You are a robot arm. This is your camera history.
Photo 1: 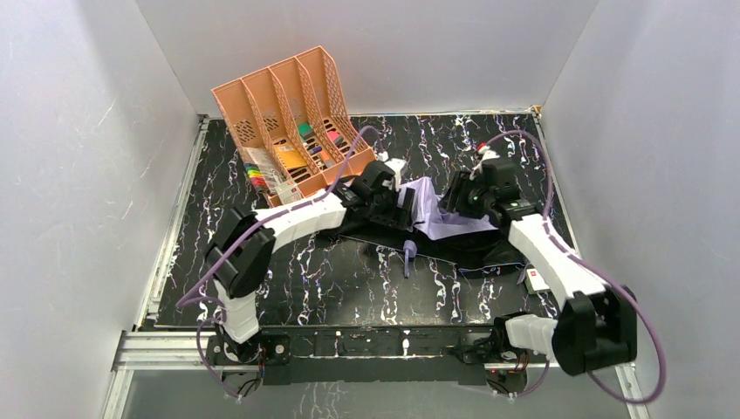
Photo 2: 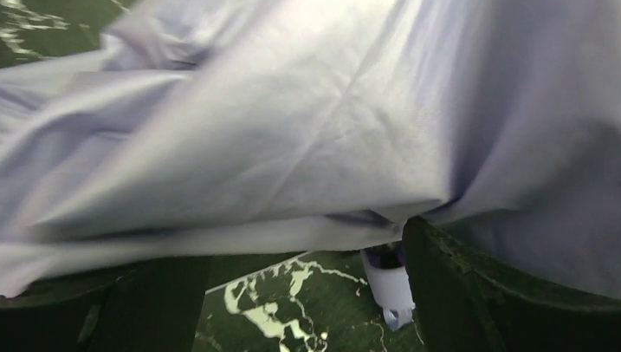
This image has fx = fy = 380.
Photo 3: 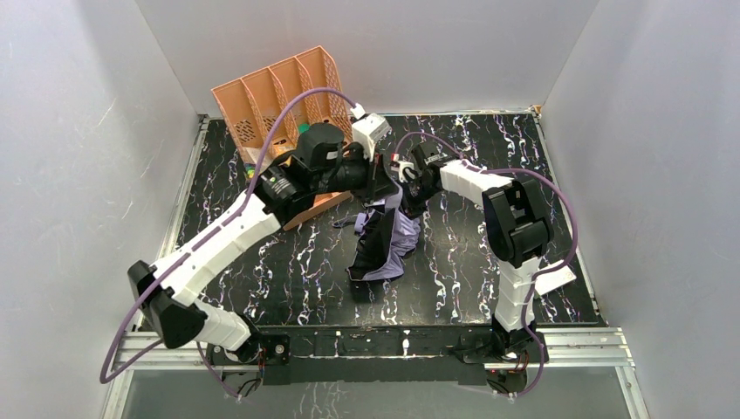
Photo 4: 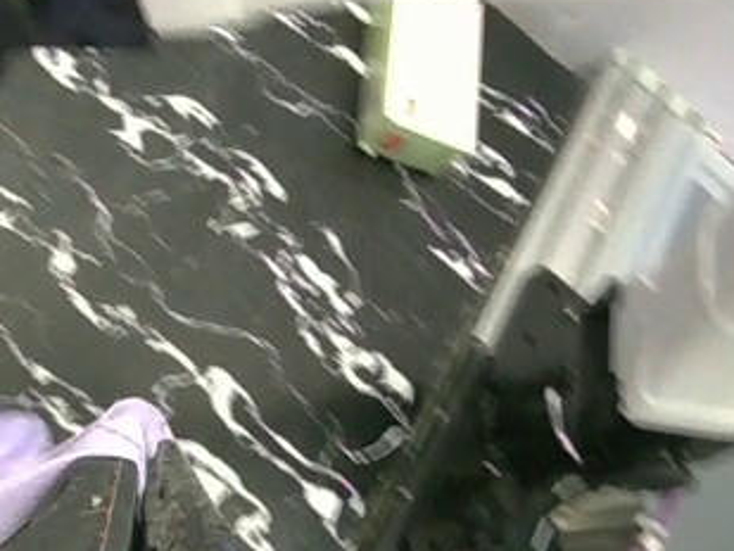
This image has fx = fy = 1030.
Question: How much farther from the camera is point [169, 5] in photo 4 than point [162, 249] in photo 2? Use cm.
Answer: 12 cm

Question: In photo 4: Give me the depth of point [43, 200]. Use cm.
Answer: around 48 cm

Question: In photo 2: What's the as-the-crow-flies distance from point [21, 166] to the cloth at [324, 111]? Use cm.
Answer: around 12 cm

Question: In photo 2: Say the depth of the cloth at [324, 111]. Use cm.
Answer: around 13 cm

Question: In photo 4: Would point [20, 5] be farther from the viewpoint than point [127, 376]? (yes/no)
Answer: no

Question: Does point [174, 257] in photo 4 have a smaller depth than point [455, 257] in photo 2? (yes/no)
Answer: no

